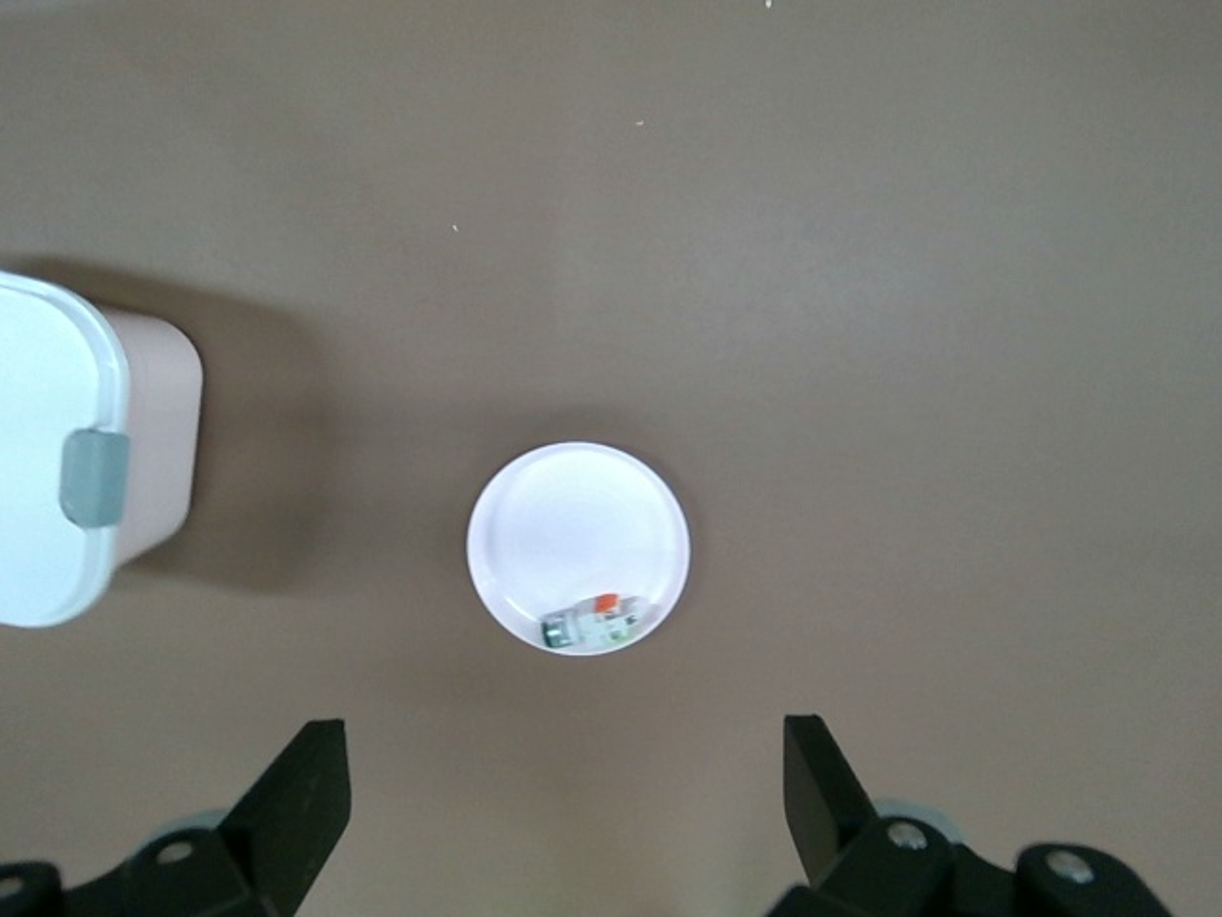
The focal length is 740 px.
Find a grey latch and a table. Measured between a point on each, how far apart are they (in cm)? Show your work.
Grey latch: pixel (92, 472), depth ≈ 47.8 cm
Table: pixel (568, 805), depth ≈ 67.7 cm
Offset across the image ≈ 42.9 cm
Depth offset = 67.7 - 47.8 = 19.9 cm
Distance = sqrt(offset across the image^2 + depth offset^2) = sqrt(42.9^2 + 19.9^2) = 47.3 cm
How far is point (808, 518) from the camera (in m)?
0.618
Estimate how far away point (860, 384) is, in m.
0.596
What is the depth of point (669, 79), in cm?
56.4
